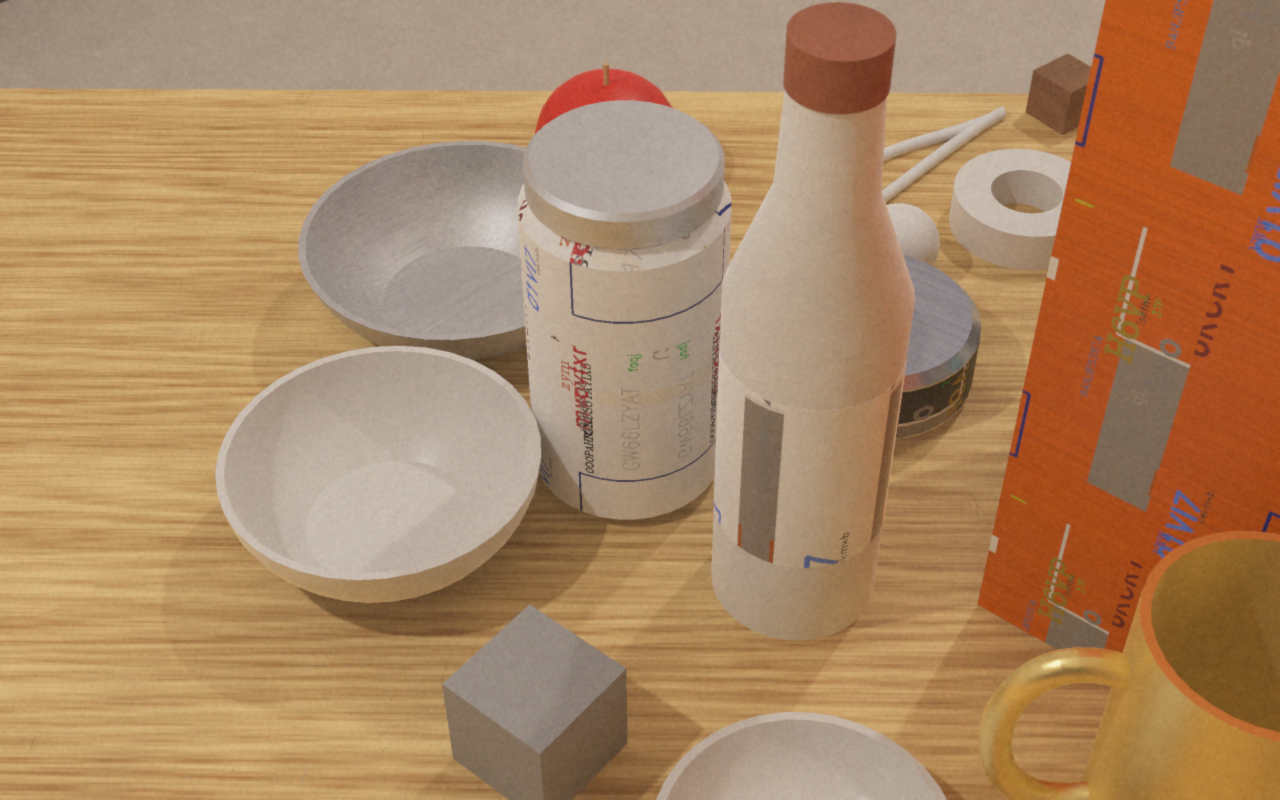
**What's the range from the camera to the point at column 772, row 742?**
around 55.2 centimetres

**How long would a straight line from the bowl at column 379, row 472 to the point at column 772, row 742 be?**
around 19.6 centimetres

**the point at column 730, row 474 or the point at column 865, row 9 nearer to camera**
the point at column 865, row 9

**What depth does the camera see the bowl at column 379, row 472 at?**
around 65.5 centimetres

**Range to the cube at column 1059, row 93?**
around 80.9 centimetres

